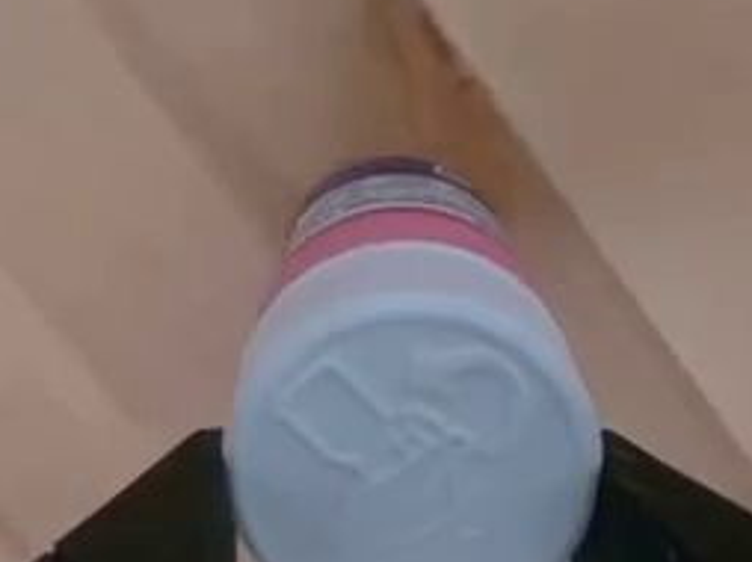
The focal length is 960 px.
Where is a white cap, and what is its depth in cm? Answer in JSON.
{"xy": [410, 448], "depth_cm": 8.9}
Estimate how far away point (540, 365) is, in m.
0.088
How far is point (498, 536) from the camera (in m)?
0.090
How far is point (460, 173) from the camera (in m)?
0.156
